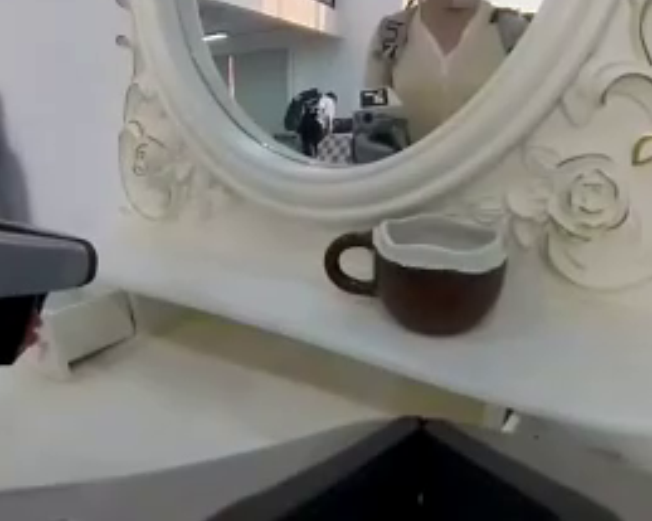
1. depth check: the spot at (106, 205) beyond the spot at (172, 26)? (Y/N)
Y.
2. For this image, determine the depth of the spot at (469, 129). I need it in inches. Tell me briefly.
The camera is separated from the spot at (469, 129) by 10.4 inches.
3. What's the distance from my viewpoint to the spot at (542, 124), in inches? Tell me briefly.
From the lens, the spot at (542, 124) is about 9.6 inches away.
